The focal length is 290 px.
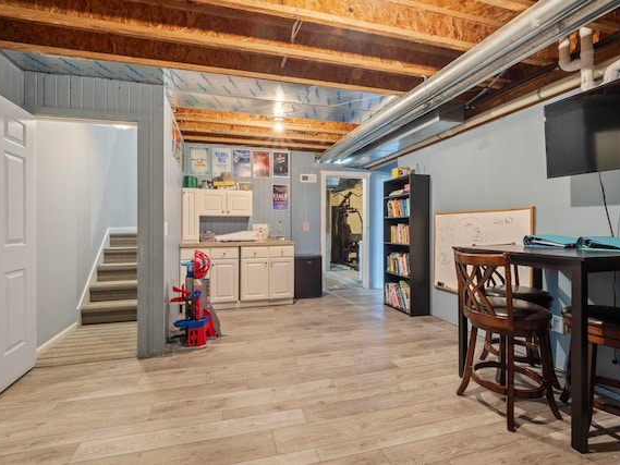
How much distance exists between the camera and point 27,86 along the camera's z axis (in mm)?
2299

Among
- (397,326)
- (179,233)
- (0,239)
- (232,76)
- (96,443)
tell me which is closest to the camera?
(96,443)

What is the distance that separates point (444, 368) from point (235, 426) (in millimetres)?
1669

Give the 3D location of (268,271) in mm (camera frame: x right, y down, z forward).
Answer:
(-616, 576, 4308)

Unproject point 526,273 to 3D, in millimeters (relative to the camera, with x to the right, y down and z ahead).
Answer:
(1933, 370, 2691)

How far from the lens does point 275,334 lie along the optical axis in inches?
124

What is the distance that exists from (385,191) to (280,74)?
2.47 meters

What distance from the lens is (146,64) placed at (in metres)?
2.27

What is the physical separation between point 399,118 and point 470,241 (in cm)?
151

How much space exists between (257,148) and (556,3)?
4.07 meters

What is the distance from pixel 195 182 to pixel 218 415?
3.50m

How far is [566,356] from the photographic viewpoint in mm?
2399

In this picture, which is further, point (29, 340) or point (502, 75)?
point (502, 75)

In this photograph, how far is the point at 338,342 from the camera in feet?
9.68

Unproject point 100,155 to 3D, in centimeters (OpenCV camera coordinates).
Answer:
(-302, -111, 415)

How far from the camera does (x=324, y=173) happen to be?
17.4 feet

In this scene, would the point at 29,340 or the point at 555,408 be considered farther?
the point at 29,340

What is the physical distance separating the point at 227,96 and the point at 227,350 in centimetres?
249

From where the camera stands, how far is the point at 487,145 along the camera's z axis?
10.00 feet

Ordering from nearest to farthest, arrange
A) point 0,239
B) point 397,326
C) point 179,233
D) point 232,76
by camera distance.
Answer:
point 0,239
point 232,76
point 397,326
point 179,233

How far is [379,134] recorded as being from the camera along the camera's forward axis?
139 inches

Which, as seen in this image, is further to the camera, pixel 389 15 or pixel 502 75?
pixel 502 75

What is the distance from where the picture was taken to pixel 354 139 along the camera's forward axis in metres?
3.75
